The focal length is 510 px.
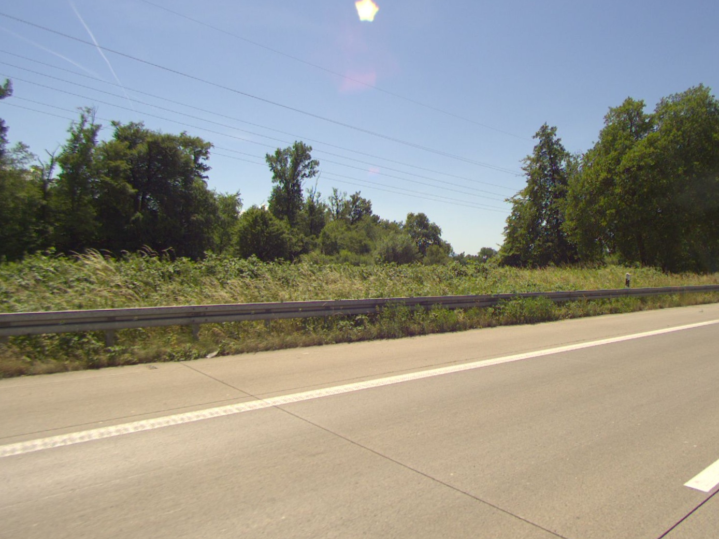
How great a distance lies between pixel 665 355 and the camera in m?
8.16

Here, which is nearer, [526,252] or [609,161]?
[609,161]

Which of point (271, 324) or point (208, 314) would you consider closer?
point (208, 314)

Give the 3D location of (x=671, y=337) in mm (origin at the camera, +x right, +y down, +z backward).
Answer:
(6358, 1348, -10178)

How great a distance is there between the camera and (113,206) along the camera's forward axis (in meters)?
81.8

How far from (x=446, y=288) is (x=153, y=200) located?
7569cm

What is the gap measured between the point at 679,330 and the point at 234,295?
31.9 feet

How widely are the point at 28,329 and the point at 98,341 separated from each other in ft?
3.08

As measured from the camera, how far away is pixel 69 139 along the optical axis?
76741 millimetres

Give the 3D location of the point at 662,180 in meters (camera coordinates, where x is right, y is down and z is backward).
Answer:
(19.09, -5.35, -31.33)

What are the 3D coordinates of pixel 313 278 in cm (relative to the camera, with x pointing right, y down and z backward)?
(-122, 23, -1377)

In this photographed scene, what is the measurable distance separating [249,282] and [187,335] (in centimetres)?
405

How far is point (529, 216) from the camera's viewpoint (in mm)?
48937

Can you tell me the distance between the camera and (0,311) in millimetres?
7262

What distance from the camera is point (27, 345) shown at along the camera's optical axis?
7.28 metres

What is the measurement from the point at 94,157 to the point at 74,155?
776cm

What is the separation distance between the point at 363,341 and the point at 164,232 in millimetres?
74547

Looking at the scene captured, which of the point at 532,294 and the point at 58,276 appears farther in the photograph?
the point at 532,294

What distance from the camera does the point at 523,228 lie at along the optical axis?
4802 centimetres

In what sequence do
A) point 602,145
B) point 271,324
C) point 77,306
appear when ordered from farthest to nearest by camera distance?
point 602,145 → point 271,324 → point 77,306

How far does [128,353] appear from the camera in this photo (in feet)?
25.6

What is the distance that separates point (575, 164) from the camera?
44.6 m

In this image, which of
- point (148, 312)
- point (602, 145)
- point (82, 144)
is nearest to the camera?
point (148, 312)
